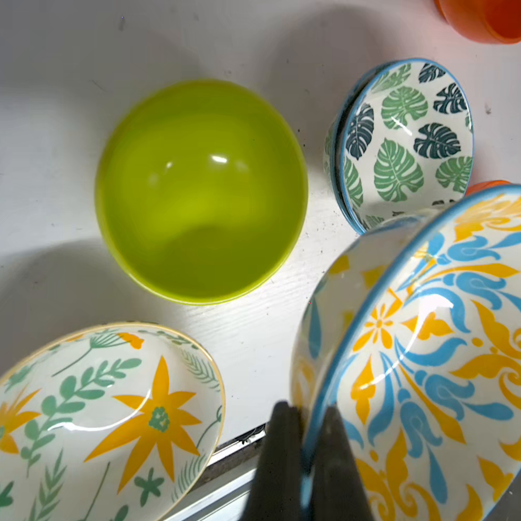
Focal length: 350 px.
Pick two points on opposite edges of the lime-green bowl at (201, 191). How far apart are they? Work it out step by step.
Physical size ≈ 10.7 cm
Edge pixels: (153, 95), (251, 291)
Size in pixels = √((251 - 153)² + (291 - 95)²) = 219 px
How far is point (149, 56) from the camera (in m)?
0.21
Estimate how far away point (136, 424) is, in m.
0.23
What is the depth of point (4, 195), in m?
0.18
